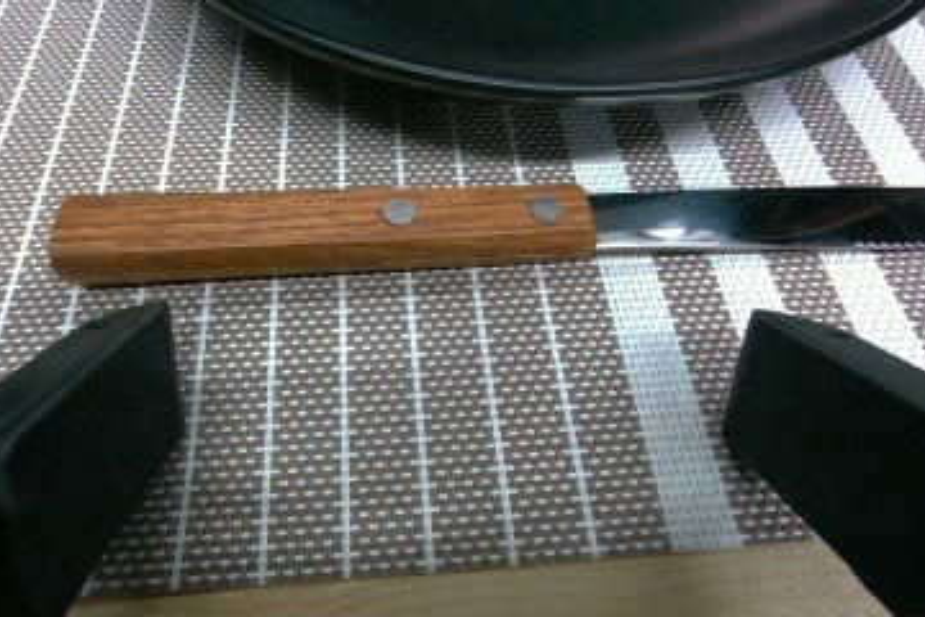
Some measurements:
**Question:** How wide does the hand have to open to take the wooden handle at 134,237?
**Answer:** 15 mm

